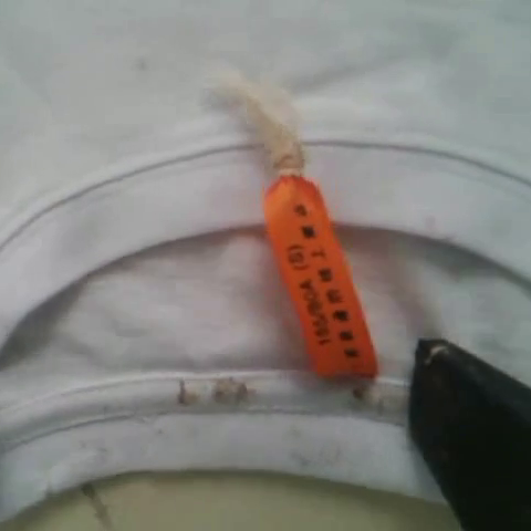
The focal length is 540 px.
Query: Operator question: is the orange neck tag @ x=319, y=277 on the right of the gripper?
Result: yes
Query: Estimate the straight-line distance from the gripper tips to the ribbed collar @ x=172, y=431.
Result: 16 mm
